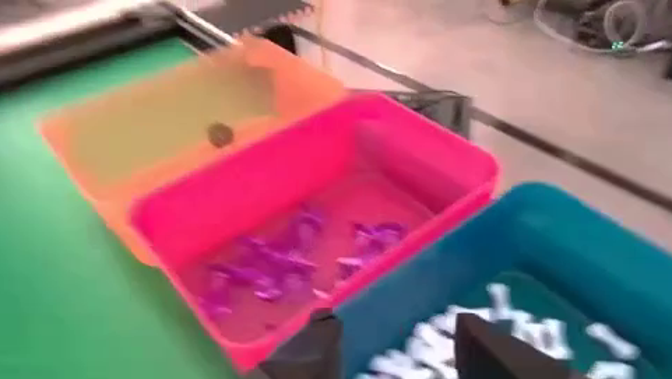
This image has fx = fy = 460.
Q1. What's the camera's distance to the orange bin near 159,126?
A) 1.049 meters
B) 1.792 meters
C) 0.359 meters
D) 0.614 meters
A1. C)

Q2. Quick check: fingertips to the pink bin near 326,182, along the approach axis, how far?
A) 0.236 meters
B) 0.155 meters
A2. A)

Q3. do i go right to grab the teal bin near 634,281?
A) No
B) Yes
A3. B)

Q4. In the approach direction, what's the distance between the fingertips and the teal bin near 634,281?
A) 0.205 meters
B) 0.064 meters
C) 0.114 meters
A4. C)

